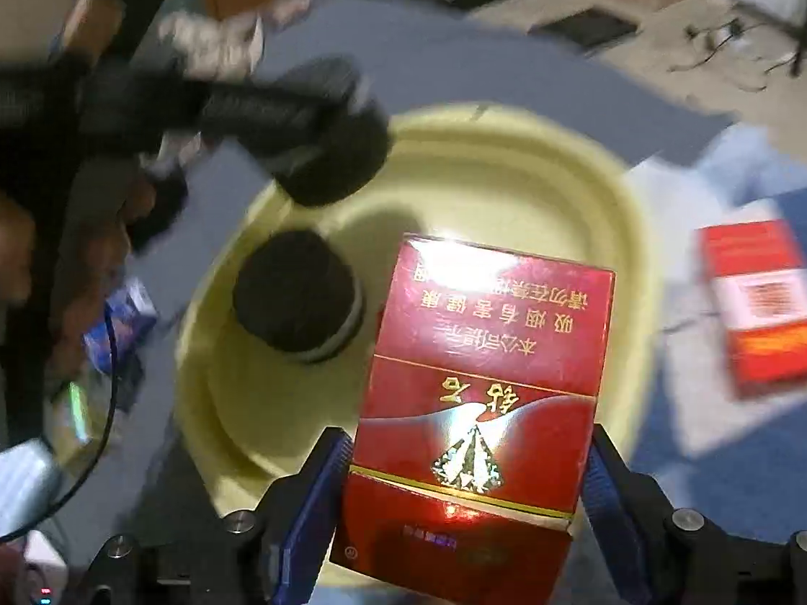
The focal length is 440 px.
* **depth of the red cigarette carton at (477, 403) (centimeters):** 10.2
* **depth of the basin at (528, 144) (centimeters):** 27.7
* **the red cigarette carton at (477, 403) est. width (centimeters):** 5.5
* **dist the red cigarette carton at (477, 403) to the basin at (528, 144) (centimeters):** 22.4
